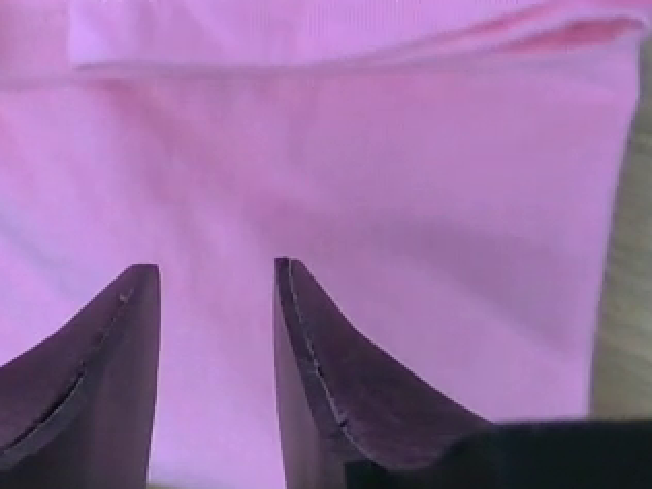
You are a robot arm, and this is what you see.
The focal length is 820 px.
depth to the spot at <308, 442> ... 7.7 centimetres
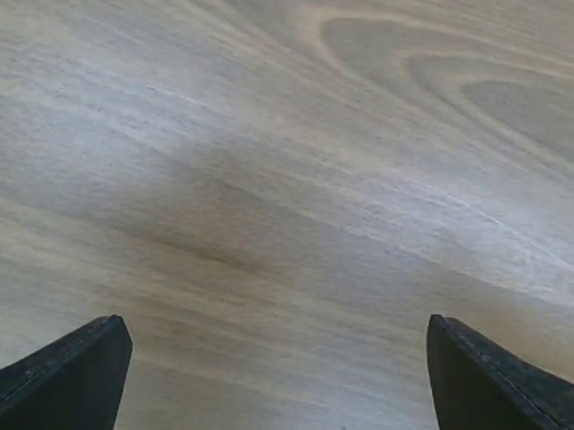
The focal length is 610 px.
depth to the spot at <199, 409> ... 21.7 centimetres
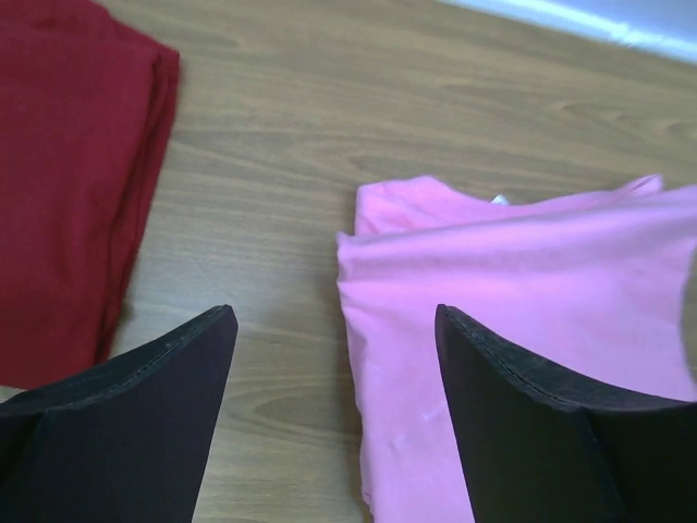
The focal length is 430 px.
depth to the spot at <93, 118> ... 24.6 centimetres
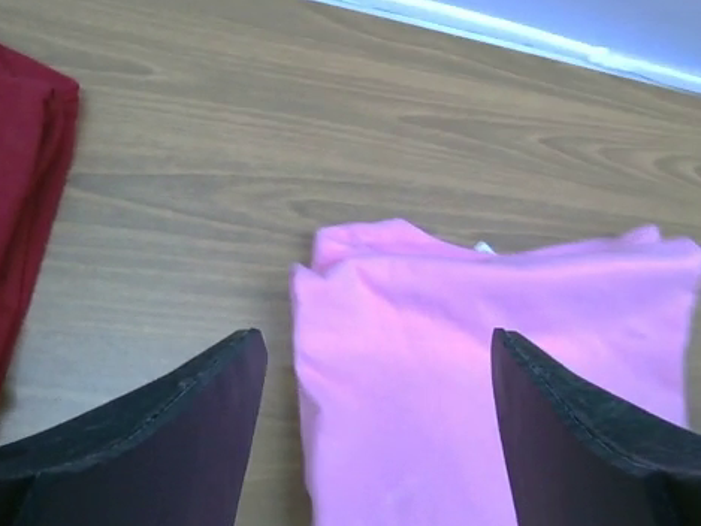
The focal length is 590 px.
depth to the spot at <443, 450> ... 31.0 centimetres
